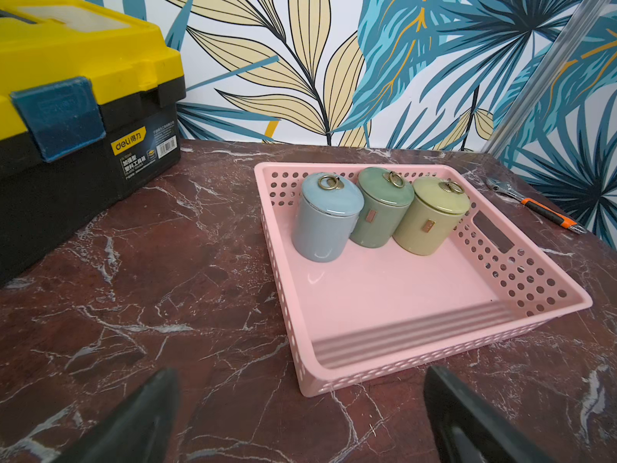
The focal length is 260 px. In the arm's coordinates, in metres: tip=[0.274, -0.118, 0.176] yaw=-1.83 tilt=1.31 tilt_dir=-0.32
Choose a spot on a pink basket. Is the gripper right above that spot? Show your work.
Pink basket: at (382, 311)
Going straight down, the gripper lands at: (254, 461)
Offset right in the image ≈ 0.140 m
Offset up in the image ≈ 0.138 m
Image right, in the arm's axes = (cos(yaw), sin(yaw)) = (cos(-1.83), sin(-1.83)) = (-0.256, -0.967)
Image up, in the arm's axes = (-sin(yaw), cos(yaw)) = (0.967, -0.256)
Move = offset right × image right + offset up × image up = 0.140 × (-0.256, -0.967) + 0.138 × (0.967, -0.256) = (0.098, -0.171) m
Target = tip + move = (0.274, -0.118) + (0.098, -0.171) = (0.372, -0.289) m
Length of the move = √(0.098² + (-0.171)²) = 0.197 m
Lined up (within 0.02 m)? 0.197 ≥ 0.02, so no
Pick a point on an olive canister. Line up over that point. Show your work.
Olive canister: at (441, 205)
Going straight down, the gripper lands at: (254, 461)
Offset right in the image ≈ 0.209 m
Offset up in the image ≈ 0.239 m
Image right, in the arm's axes = (cos(yaw), sin(yaw)) = (cos(-1.83), sin(-1.83)) = (-0.256, -0.967)
Image up, in the arm's axes = (-sin(yaw), cos(yaw)) = (0.967, -0.256)
Move = offset right × image right + offset up × image up = 0.209 × (-0.256, -0.967) + 0.239 × (0.967, -0.256) = (0.178, -0.263) m
Target = tip + move = (0.274, -0.118) + (0.178, -0.263) = (0.452, -0.381) m
Length of the move = √(0.178² + (-0.263)²) = 0.318 m
Lined up to begin with (within 0.02 m)? 0.318 ≥ 0.02, so no
